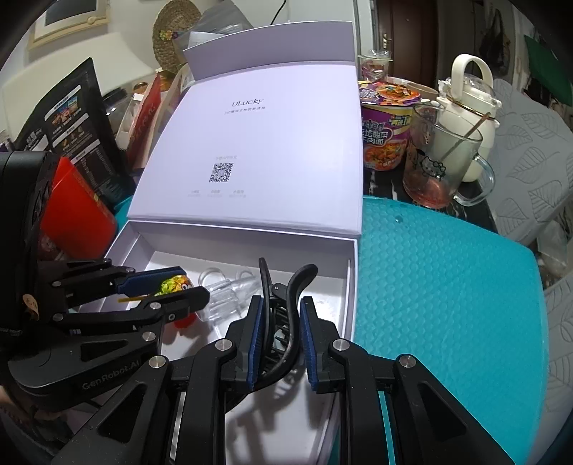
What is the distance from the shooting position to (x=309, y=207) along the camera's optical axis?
14.5 cm

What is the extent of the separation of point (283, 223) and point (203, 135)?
0.13 m

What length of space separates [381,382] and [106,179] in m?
0.39

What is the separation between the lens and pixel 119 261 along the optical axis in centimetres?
18.0

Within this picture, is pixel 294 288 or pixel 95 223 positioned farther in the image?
pixel 95 223

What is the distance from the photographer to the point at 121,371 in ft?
0.21

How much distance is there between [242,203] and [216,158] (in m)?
0.06

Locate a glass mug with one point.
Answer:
(440, 167)

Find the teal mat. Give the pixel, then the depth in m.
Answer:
(448, 286), 0.152 m

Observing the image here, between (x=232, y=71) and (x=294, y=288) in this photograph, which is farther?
(x=232, y=71)

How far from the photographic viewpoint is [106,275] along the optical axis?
11.9 cm

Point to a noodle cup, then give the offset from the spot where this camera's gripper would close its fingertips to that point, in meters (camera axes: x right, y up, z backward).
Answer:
(384, 125), offset (0.120, 0.176, -0.082)

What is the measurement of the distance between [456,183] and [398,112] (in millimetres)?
105

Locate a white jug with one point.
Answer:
(468, 107)

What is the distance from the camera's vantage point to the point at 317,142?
6.18 inches

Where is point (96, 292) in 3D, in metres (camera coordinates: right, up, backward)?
(-0.130, -0.034, -0.111)

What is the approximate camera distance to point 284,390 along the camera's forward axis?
13.3cm

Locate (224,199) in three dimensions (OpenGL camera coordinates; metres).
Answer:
(-0.044, 0.034, -0.162)

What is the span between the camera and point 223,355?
0.07 metres

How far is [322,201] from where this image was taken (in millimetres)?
144

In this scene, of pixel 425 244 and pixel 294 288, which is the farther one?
pixel 425 244
